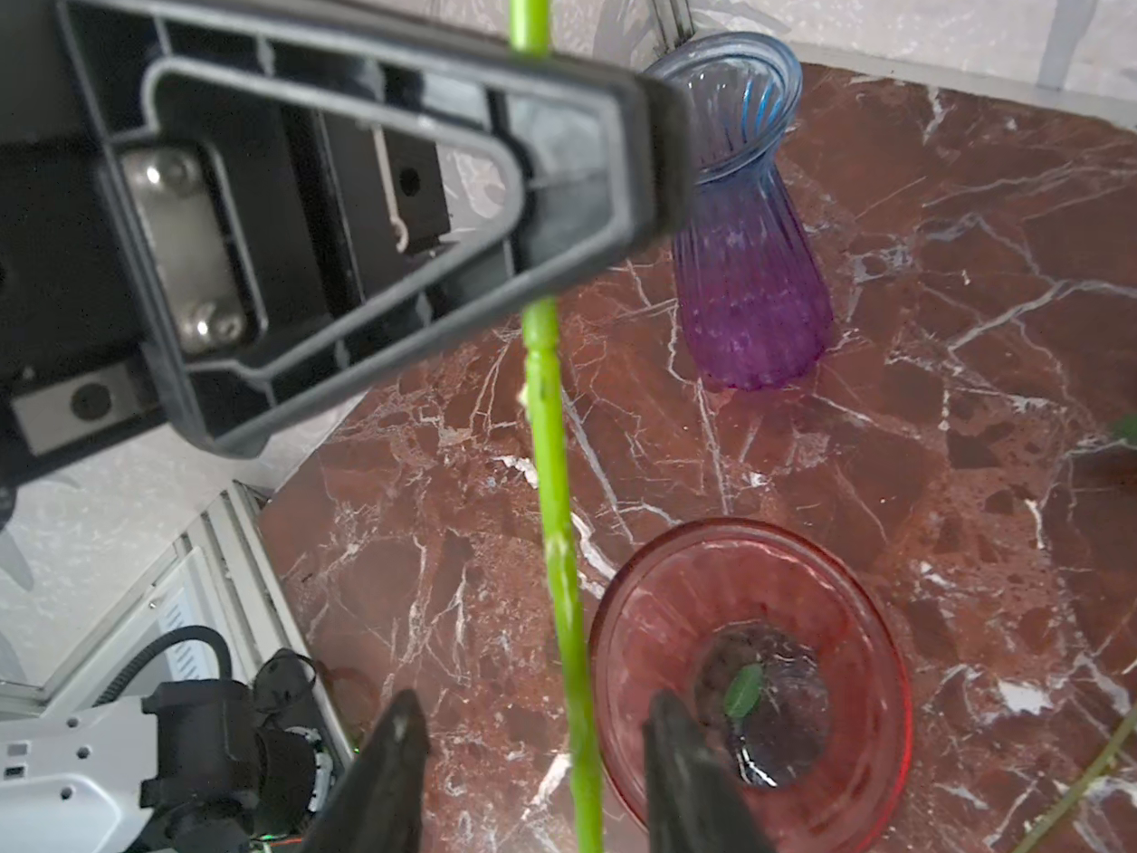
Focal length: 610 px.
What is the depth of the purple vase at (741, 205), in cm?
38.6
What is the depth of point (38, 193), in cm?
8.8
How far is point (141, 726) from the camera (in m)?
0.360
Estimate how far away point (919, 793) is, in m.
0.320
